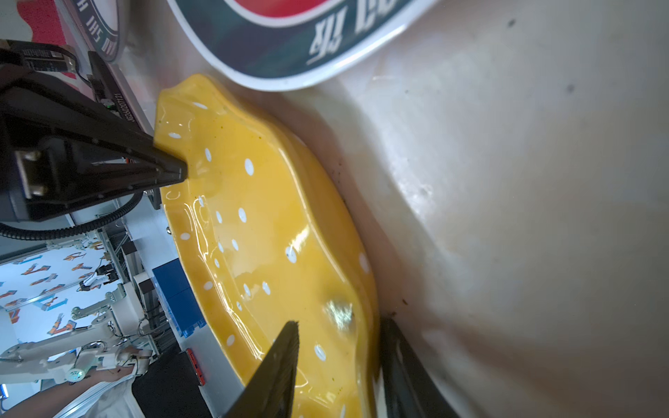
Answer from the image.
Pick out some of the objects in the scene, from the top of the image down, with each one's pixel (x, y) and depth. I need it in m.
- round plate with lettering: [104, 23], 0.197 m
- round plate with lettering: [268, 45], 0.072 m

